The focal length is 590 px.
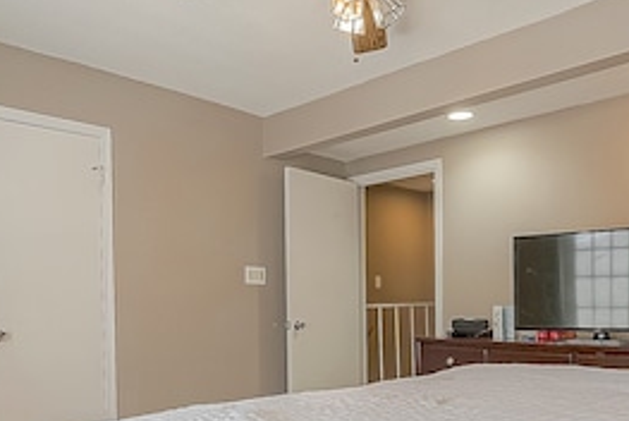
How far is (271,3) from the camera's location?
2726 millimetres

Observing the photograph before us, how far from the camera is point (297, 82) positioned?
12.0 ft

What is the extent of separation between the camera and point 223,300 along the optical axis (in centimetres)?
392

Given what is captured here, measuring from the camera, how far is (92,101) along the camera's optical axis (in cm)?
350

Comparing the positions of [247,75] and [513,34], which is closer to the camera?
[513,34]

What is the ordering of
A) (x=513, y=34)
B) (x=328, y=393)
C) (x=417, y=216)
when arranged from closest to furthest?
(x=328, y=393), (x=513, y=34), (x=417, y=216)

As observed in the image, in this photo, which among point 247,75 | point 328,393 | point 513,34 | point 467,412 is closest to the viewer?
point 467,412

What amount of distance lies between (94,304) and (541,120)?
2974 millimetres

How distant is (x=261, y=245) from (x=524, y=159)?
1880mm

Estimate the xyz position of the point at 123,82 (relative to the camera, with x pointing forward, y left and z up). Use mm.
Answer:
(3642, 1080, 683)

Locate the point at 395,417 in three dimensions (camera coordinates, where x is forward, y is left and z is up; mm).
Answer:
(1339, -199, -505)

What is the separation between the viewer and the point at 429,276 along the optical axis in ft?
22.3

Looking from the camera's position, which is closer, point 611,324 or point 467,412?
point 467,412

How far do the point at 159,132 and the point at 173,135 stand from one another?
98 mm

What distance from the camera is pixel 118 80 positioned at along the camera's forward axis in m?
3.63

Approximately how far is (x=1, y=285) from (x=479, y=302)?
2.91 metres

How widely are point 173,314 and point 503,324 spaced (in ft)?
7.07

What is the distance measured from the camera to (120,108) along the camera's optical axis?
361 centimetres

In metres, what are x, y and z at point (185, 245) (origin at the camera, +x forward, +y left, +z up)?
(3.78, 0.79, -0.26)

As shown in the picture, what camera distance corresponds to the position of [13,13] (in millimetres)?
2907

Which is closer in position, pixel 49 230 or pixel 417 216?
pixel 49 230

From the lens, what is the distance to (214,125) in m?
4.04

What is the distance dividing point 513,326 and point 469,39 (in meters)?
1.83
